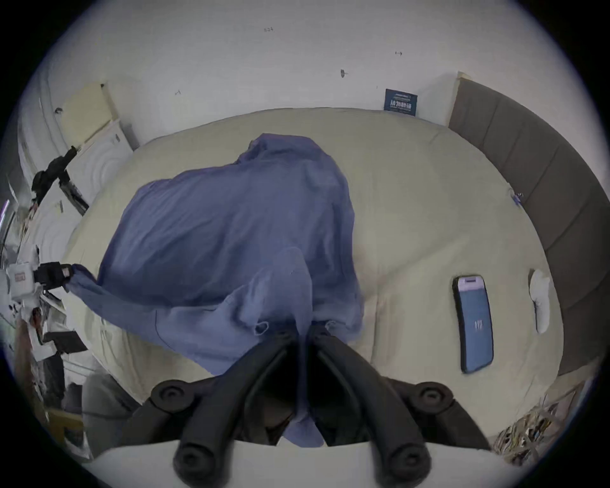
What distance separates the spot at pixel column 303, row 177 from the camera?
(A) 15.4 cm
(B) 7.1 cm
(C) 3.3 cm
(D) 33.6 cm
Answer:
D
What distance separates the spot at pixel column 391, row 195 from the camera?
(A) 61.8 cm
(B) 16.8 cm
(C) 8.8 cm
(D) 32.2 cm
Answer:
D
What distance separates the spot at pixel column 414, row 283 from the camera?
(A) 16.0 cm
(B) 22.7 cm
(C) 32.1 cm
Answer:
B
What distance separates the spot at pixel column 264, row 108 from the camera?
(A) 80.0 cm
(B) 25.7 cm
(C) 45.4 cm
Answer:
A
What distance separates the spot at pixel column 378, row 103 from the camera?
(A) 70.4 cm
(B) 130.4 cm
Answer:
A
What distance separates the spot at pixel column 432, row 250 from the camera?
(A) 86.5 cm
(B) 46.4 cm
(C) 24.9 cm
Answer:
C
